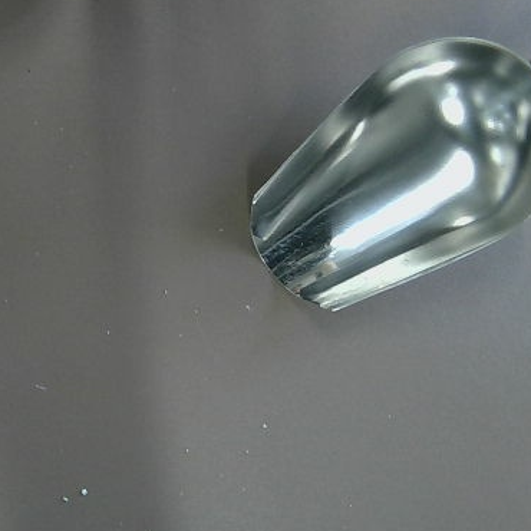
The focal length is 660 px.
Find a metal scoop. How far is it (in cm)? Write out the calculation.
Position in the image: (411, 172)
Edges: (414, 47), (501, 237)
Apparent size = √((501 - 414)² + (237 - 47)²) = 209 px
Physical size ≈ 9.7 cm
Distance from the camera = focal length × physical size / apparent size = 660 × 9.7 / 209 = 30.6 cm
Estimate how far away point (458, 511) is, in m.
0.345
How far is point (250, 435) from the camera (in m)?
0.349
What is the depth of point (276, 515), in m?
0.350
